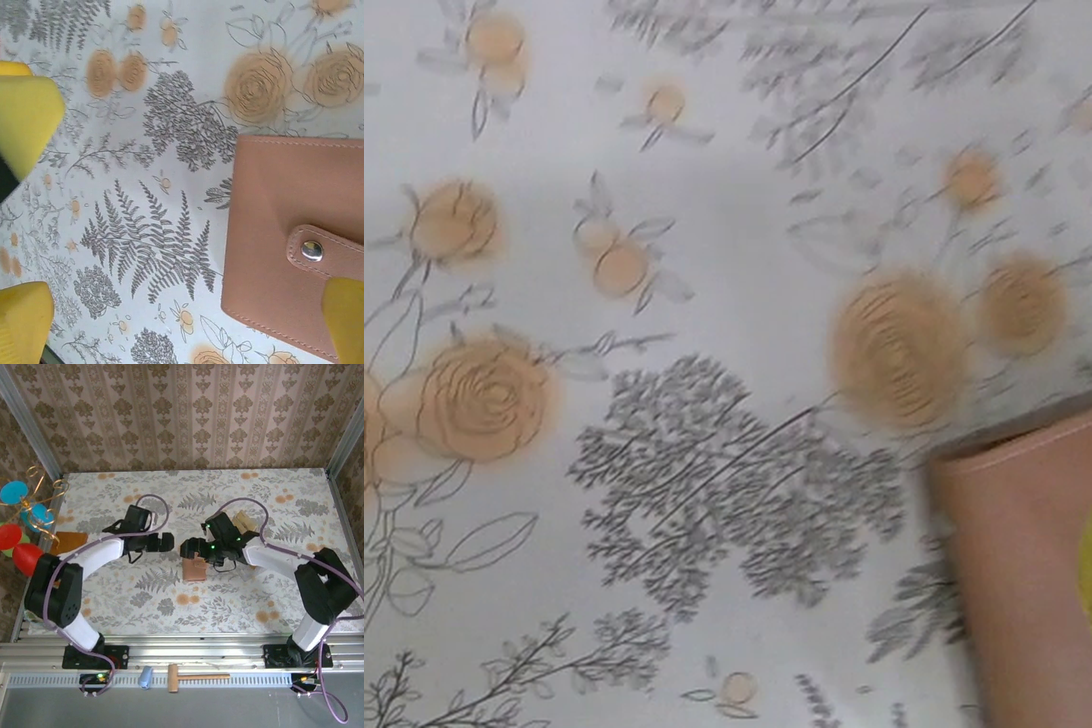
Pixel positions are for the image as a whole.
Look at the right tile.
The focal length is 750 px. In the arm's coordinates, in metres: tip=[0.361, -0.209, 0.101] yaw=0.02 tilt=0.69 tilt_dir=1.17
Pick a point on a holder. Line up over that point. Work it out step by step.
Holder: pixel (1049, 543)
Spot straight below the gripper: (589, 486)
Gap right in the image ≈ 0.113 m
Gap up in the image ≈ -0.018 m
Image right, in the arm's axes = (cos(yaw), sin(yaw)) = (cos(0.02), sin(0.02)) = (1.000, 0.020)
Image up, in the arm's axes = (-sin(yaw), cos(yaw)) = (-0.020, 1.000)
Move = gap right × image right + gap up × image up = 0.113 × (1.000, 0.020) + (-0.018) × (-0.020, 1.000) = (0.113, -0.016) m
New position = tip + move = (0.361, -0.209) + (0.113, -0.016) = (0.474, -0.225) m
Distance to move = √(0.113² + (-0.016)²) = 0.114 m
Lined up to begin with (within 0.02 m)? 0.114 ≥ 0.02, so no
